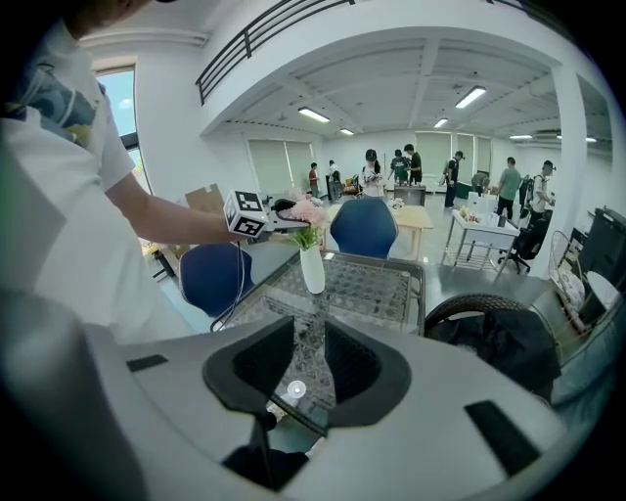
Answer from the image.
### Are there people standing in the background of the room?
Yes, several people.

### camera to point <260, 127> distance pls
10.9 feet

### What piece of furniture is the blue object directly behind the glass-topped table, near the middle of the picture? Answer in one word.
Chair

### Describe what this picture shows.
A wide-angle view from a gripper shows a person in a white T-shirt using a hand-held device with black-and-white markers at a bunch of flowers in a vase on a table, with other people standing in a large white room behind.

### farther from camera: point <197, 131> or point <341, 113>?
point <341, 113>

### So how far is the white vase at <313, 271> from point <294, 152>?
17.6 feet

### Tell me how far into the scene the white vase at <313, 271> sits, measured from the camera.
1.6 feet

